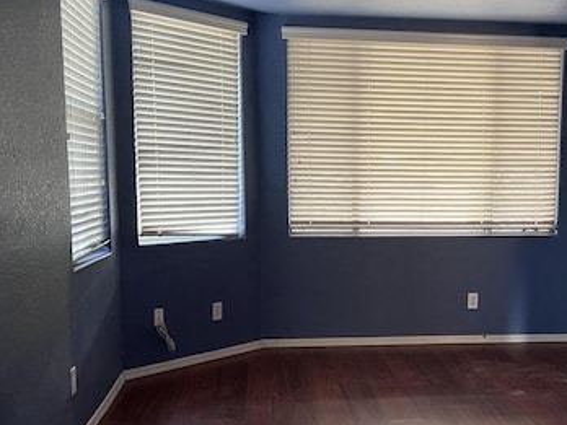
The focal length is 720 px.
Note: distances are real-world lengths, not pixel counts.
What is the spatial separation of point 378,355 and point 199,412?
1539 millimetres

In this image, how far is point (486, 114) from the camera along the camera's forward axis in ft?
16.9

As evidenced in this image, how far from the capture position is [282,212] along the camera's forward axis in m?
5.14

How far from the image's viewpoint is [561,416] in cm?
358

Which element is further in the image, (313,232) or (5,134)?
(313,232)

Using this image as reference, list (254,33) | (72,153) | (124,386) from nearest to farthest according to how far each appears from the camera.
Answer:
(72,153), (124,386), (254,33)

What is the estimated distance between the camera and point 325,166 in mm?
5156

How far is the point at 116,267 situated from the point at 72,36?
1.33 meters

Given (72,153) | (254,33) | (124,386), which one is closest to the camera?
(72,153)

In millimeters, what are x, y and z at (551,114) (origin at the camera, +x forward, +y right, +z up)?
(5176, 1962, 722)

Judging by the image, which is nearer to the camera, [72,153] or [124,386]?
[72,153]

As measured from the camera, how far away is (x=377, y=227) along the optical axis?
519 cm

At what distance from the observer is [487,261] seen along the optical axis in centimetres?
521

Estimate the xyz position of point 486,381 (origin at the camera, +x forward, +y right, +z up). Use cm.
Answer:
(425, 124, -103)

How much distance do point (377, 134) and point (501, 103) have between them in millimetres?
935

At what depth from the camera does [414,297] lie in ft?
17.1

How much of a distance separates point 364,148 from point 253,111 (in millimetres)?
809

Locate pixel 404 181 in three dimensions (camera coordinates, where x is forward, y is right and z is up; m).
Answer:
(5.18, 0.88, 0.22)

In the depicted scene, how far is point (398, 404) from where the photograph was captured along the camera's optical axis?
152 inches

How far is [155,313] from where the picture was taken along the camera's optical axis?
4517mm

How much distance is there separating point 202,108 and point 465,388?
94.0 inches

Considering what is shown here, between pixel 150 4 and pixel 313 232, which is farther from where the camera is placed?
pixel 313 232

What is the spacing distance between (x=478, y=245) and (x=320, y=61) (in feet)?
5.68
